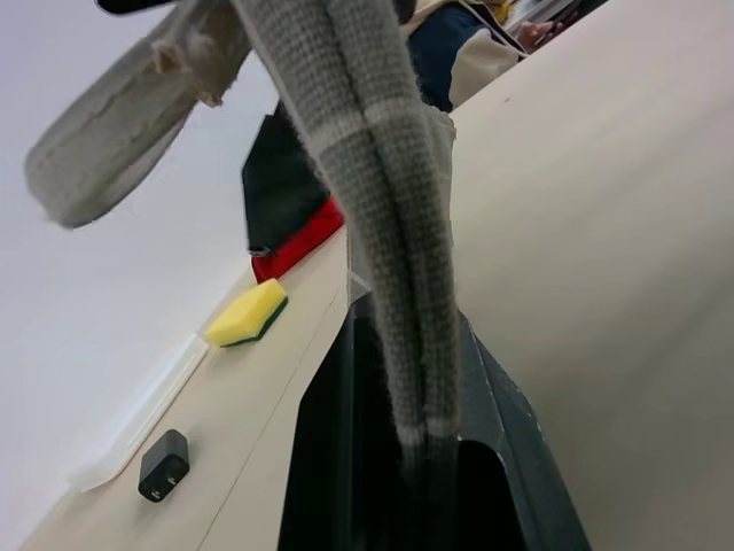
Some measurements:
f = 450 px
**Find the distance between the spot at pixel [63, 195] and the camera. Round it. Use a full sentence.**
The camera's distance to the spot at pixel [63, 195] comes out to 8 cm.

**What distance separates the spot at pixel [622, 109] from the camera? Round it. Tell me briefly.**
The depth of the spot at pixel [622, 109] is 33 cm.

**The spot at pixel [208, 491] and the spot at pixel [80, 501]: how much farther off is the second one? Round it. Use a full sentence.**
The spot at pixel [80, 501] is more remote from the camera than the spot at pixel [208, 491] by 17 cm.

**Could you work out the distance between the spot at pixel [208, 491] and the spot at pixel [258, 271]? Round it. Use a full sentence.**
Measured in 3D, the distance from the spot at pixel [208, 491] to the spot at pixel [258, 271] is 38 cm.

